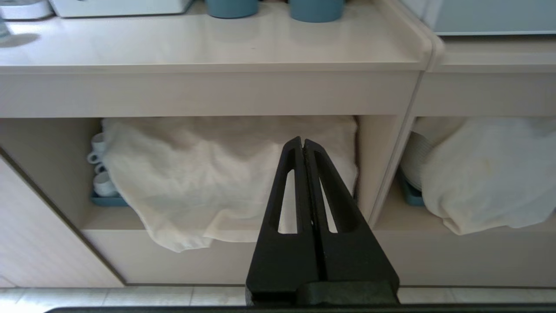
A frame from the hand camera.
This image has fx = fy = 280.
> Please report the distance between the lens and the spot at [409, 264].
0.927 m.
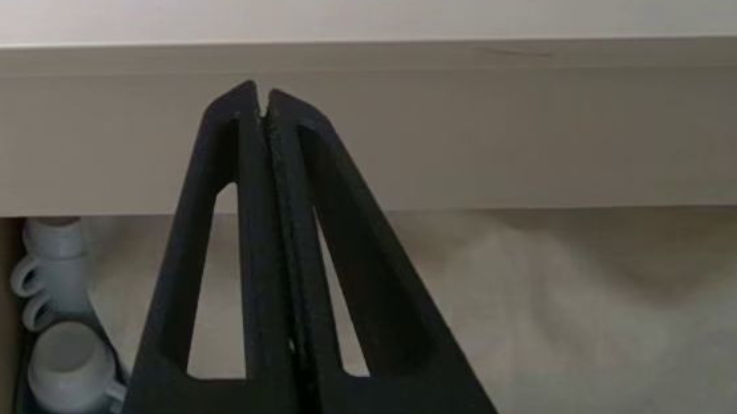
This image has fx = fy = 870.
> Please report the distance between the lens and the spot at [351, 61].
0.338 m.
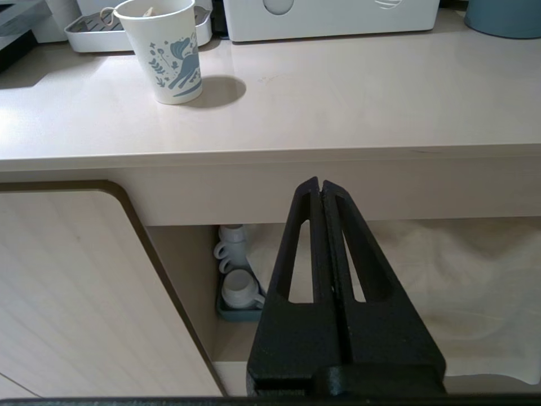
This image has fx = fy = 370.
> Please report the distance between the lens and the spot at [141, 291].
0.497 m.
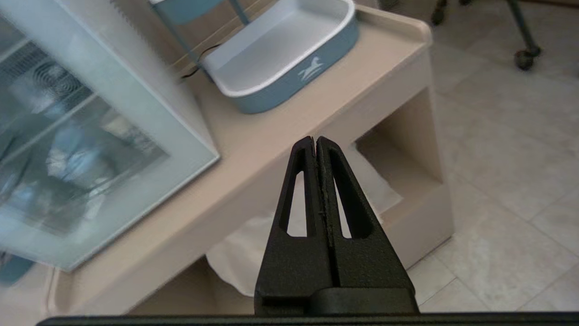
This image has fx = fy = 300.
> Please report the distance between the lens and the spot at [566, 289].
0.962 m.
